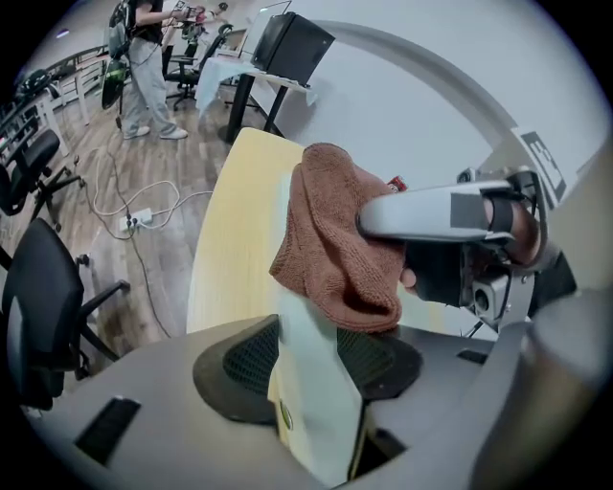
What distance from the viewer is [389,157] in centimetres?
85.4

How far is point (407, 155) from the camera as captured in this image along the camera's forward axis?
2.495ft

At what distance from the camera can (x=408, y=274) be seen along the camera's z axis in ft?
0.39

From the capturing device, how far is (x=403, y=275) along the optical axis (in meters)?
0.12

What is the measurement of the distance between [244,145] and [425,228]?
311 millimetres

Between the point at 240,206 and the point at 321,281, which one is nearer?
the point at 321,281

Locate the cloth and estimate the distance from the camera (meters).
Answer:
(330, 239), 0.109 meters

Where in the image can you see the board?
(321, 402)

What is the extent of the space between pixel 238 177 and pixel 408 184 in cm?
104.5

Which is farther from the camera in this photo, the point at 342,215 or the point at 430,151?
the point at 430,151

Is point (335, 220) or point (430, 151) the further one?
point (430, 151)

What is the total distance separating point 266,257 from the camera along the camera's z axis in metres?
0.17

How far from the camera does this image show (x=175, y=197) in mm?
785

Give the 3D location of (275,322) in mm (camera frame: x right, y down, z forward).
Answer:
(-18, 44, 75)

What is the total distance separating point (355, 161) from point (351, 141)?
0.579 ft

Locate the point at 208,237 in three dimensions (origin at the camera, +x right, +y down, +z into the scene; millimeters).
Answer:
(-110, -7, 142)

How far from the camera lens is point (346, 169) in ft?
0.37

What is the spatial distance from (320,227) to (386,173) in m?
1.09

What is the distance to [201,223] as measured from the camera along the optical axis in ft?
2.69
